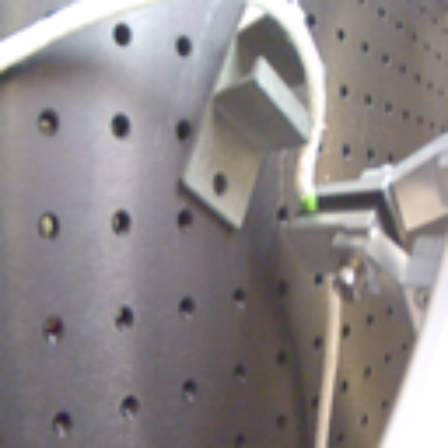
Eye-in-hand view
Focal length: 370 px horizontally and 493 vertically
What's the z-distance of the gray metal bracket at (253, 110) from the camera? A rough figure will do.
0.13 m.
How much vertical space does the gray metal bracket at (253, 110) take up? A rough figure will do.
0.03 m.
